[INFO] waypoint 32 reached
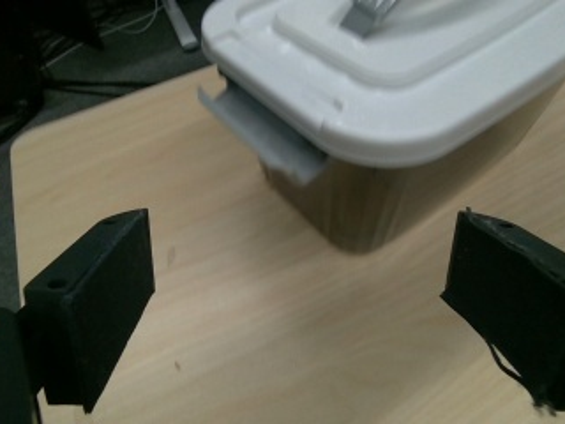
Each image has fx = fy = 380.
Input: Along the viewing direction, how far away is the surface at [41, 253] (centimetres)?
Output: 29.2 cm.
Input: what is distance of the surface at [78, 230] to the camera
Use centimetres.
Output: 30.4 cm.
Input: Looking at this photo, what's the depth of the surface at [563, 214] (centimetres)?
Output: 29.0 cm.
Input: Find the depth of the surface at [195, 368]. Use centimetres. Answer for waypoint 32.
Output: 23.6 cm.
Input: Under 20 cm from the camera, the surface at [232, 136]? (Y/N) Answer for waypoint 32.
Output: N.
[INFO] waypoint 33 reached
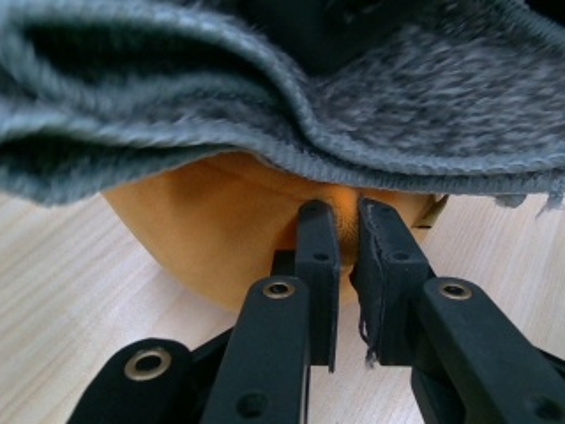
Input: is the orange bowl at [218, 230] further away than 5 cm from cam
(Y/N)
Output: Y.
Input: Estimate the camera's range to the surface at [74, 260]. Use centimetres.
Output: 19.3 cm.
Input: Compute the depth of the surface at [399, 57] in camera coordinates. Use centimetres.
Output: 9.0 cm.
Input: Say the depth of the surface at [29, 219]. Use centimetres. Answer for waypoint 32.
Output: 31.3 cm.
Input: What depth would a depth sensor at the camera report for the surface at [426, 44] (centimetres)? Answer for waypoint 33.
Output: 9.0 cm.
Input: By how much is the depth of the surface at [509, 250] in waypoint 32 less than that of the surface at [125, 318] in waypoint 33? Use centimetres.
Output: 10.3 cm.
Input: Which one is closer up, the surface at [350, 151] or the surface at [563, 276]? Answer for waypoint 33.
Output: The surface at [350, 151].
